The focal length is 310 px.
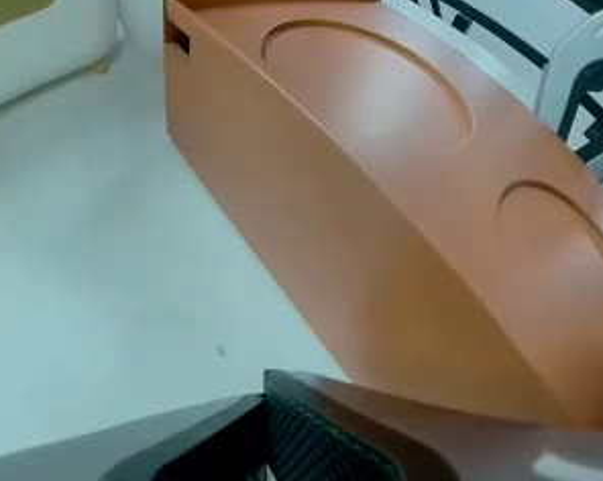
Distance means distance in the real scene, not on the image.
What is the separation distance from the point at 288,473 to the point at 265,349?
0.273ft

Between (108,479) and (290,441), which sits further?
(290,441)

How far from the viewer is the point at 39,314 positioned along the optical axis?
5.47 inches

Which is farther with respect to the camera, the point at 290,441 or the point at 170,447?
the point at 290,441

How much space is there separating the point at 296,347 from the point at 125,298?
0.105m

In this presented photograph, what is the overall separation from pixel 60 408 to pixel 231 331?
0.350ft

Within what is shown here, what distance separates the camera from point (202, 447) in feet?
0.218

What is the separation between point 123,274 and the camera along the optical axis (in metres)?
0.165

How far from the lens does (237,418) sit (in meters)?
0.081

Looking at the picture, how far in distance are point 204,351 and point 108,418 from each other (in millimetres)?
65

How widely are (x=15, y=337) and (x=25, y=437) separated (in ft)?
0.190

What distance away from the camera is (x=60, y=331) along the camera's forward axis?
0.140 m

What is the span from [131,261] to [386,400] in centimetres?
15.7

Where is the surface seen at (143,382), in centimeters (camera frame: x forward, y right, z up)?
(14.4, -8.3, -7.8)

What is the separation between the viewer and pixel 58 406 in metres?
0.123

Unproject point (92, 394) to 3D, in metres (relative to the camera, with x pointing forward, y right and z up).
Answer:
(0.133, -0.109, -0.085)

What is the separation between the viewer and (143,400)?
140 millimetres

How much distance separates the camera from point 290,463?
8.9 centimetres

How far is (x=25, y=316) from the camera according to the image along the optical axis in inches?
5.33

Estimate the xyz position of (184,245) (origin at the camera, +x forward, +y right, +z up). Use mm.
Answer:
(184, -74, -4)
